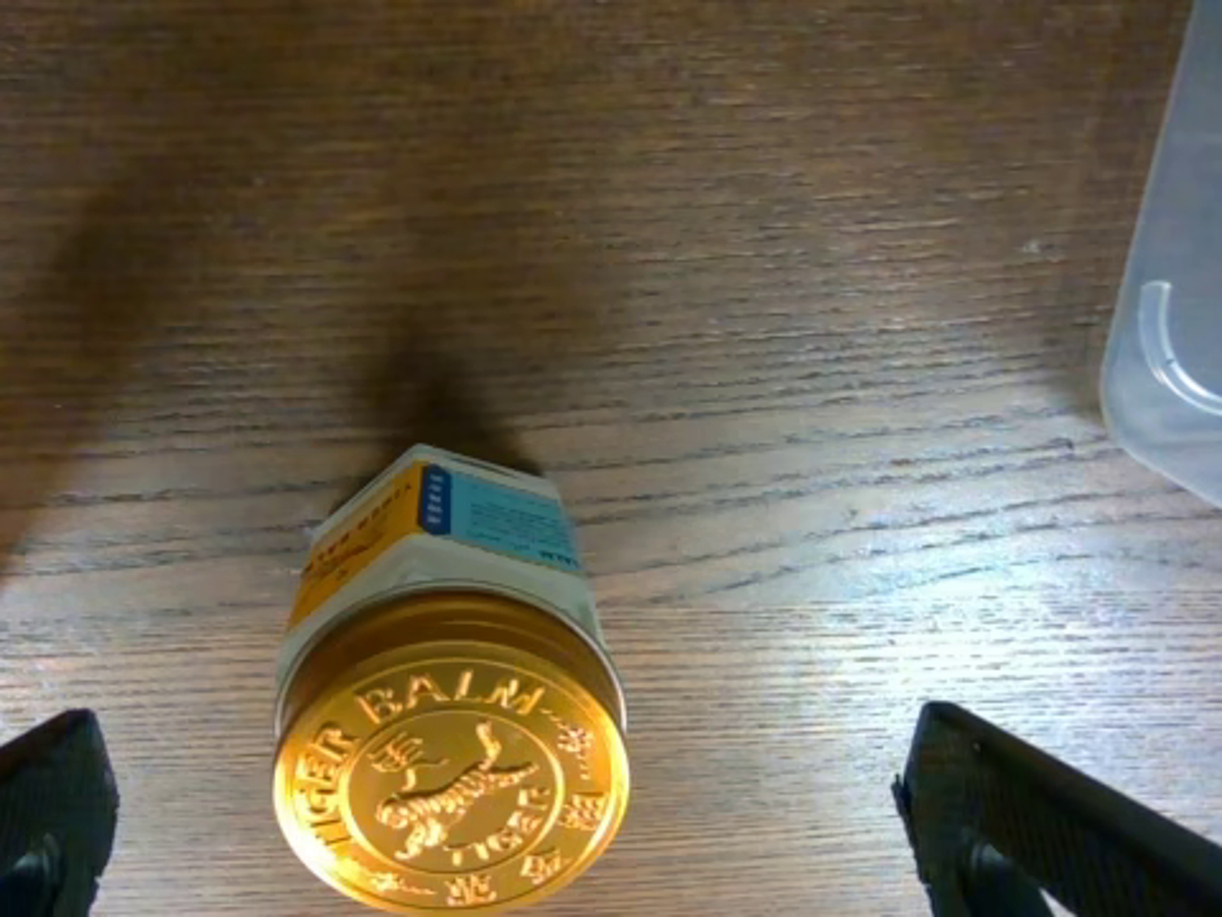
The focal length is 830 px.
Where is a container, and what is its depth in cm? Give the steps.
Pixel: (449, 785)
Edge pixels: (278, 680), (617, 680)
Size in the image = 617 − 278 = 339 px
Real size ≈ 3.7 cm
Depth = focal length × real size ÷ size in the image = 830 × 3.7 ÷ 339 = 9.1 cm
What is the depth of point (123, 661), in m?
0.140
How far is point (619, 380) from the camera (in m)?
0.126
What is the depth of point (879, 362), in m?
0.128
